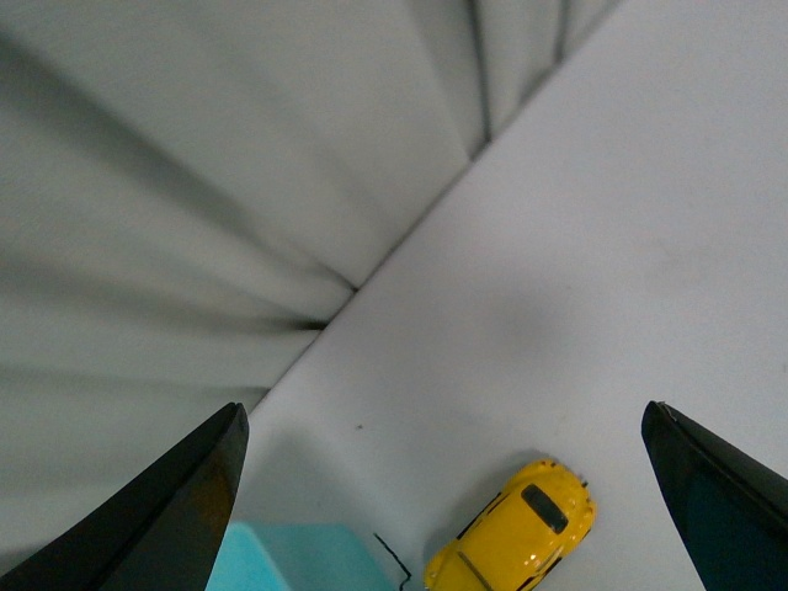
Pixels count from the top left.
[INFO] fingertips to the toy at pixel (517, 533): 7.0 in
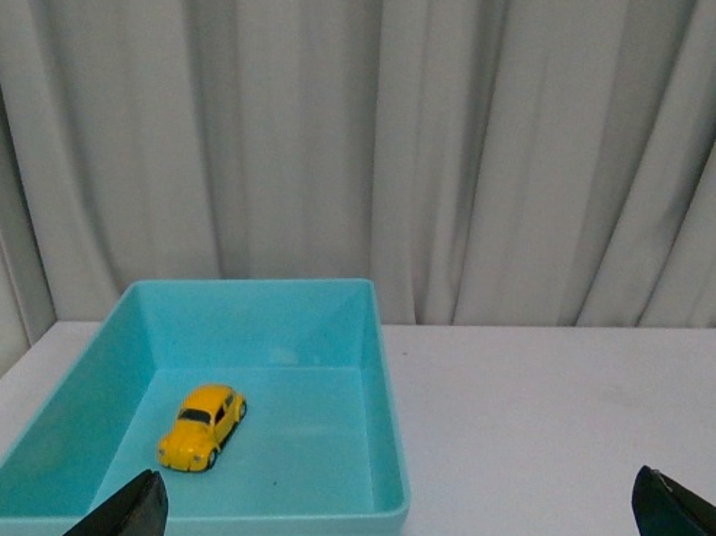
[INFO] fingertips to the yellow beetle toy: 14.8 in
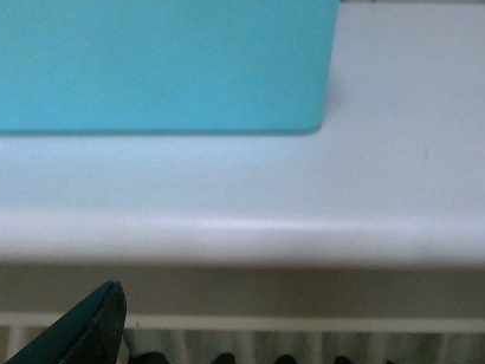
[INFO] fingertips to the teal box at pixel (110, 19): 7.9 in
